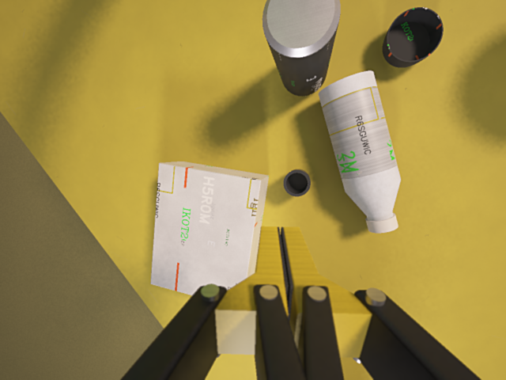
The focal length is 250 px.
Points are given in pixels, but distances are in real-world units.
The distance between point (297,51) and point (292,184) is 16.7 centimeters.
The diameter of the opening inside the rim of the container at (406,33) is 4.8 centimeters.
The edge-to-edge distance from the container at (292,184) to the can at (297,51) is 8.6 centimeters.
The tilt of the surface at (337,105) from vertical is 54 deg.
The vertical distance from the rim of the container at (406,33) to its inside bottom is 2.2 centimeters.
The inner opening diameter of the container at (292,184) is 2.4 centimeters.
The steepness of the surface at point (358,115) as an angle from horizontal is 1 deg.
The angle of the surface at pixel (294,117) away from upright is 90 deg.
